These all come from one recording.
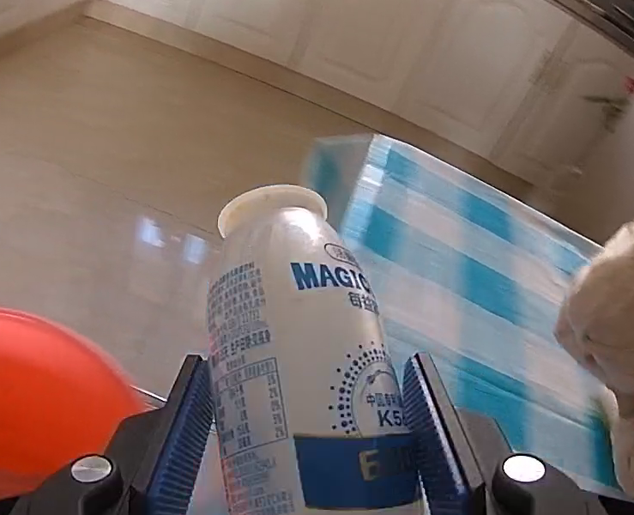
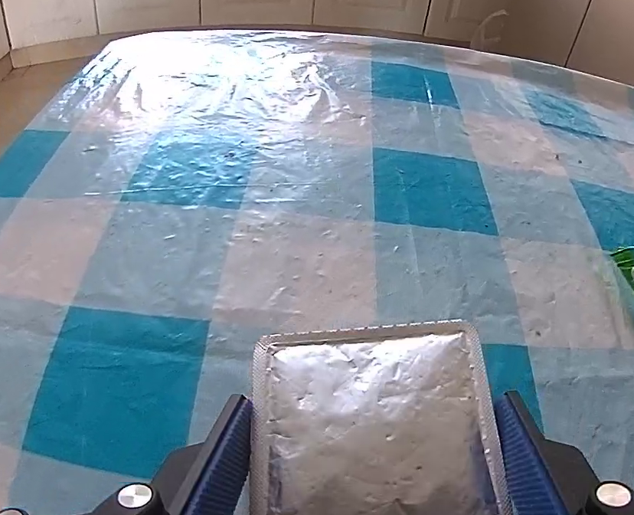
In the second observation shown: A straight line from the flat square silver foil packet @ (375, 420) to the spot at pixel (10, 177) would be 0.217 metres long.
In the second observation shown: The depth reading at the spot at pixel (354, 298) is 0.166 metres.
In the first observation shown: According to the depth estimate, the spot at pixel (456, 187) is 0.493 metres from the camera.
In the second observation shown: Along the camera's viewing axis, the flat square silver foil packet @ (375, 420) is 0.108 metres out.
